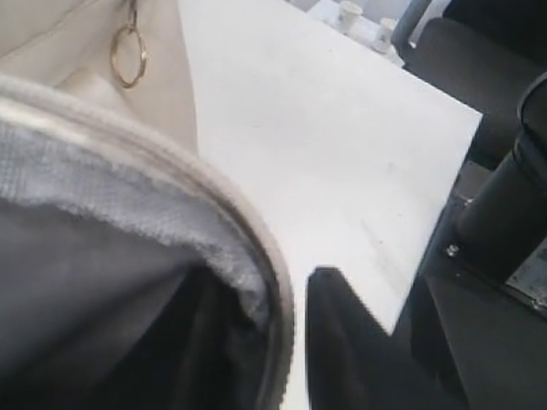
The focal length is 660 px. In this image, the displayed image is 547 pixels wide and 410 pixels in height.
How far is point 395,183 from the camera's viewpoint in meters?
0.56

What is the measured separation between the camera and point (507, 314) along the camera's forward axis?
484 mm

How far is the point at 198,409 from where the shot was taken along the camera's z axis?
93 mm

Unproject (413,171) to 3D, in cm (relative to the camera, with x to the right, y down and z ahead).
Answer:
(12.4, -3.0, 58.7)

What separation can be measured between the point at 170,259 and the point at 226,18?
61.7 centimetres

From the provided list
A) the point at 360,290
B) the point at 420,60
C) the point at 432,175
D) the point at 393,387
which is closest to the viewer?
the point at 393,387

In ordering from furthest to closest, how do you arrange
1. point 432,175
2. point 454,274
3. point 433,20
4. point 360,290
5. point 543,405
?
point 433,20, point 432,175, point 454,274, point 543,405, point 360,290

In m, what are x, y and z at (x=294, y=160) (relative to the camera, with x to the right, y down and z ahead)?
(0.017, -0.036, 0.535)

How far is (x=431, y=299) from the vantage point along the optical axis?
46.6 cm

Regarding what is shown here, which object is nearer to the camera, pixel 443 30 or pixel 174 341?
pixel 174 341

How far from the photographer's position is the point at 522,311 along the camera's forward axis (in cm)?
49.2

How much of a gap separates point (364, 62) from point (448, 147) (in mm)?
148

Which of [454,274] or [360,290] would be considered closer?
[360,290]

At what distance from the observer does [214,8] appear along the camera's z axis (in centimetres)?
69.3

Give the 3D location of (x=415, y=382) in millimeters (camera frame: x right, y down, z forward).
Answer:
(17, 21, 83)

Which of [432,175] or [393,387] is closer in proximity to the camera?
[393,387]

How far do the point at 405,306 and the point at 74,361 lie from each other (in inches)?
14.33

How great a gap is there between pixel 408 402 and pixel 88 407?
36mm

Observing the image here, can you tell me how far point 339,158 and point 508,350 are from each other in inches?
7.81

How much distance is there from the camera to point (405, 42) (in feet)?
4.32

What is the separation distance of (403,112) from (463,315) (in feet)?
0.86

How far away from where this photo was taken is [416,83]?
73.2 cm

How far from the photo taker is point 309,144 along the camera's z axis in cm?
56.0
